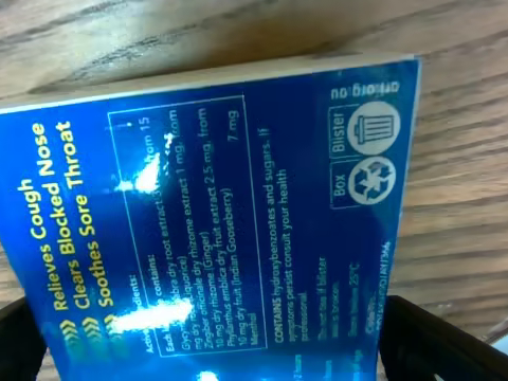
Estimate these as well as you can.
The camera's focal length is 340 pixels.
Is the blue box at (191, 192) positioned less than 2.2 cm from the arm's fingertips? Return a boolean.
false
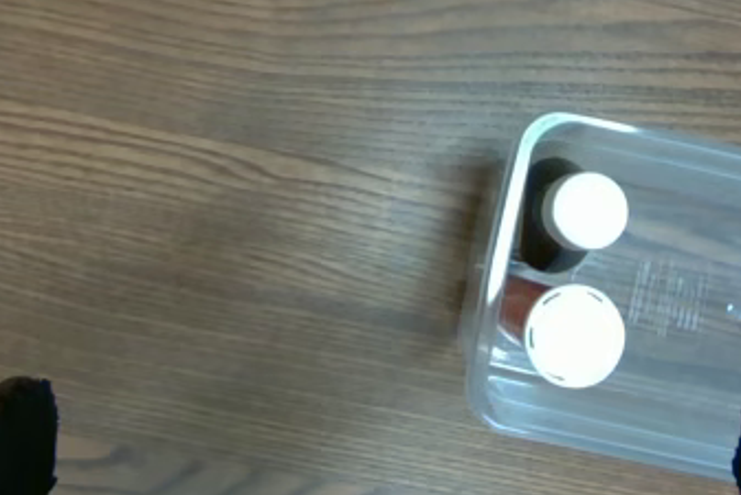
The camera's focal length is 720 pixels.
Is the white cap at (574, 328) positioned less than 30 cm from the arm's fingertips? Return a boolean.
true
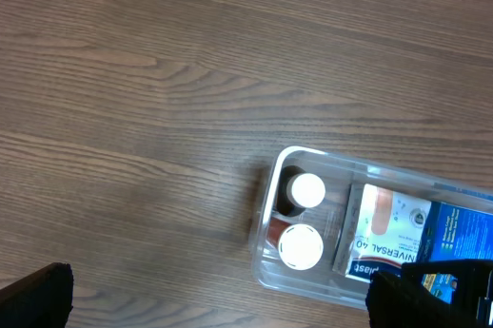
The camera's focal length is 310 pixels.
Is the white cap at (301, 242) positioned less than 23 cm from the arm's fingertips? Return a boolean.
true
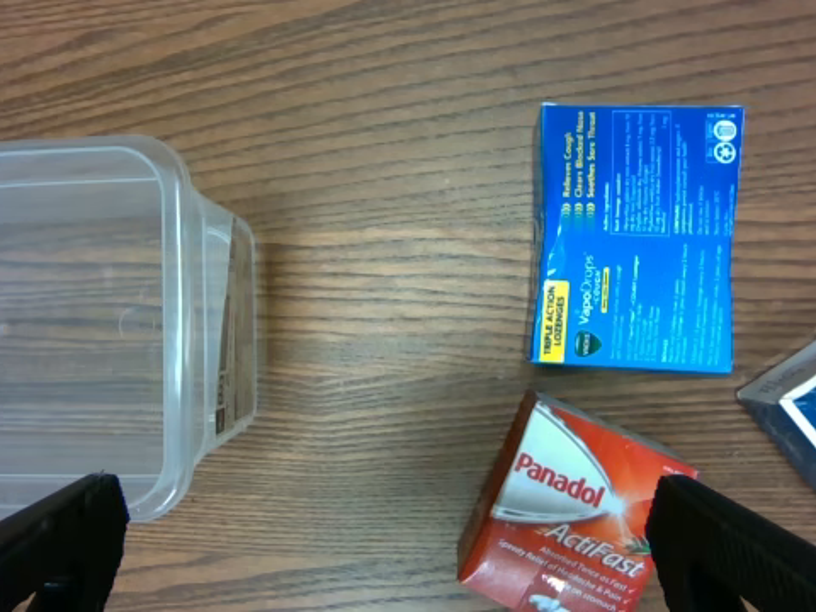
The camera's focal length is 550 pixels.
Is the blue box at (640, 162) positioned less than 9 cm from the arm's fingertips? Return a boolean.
false
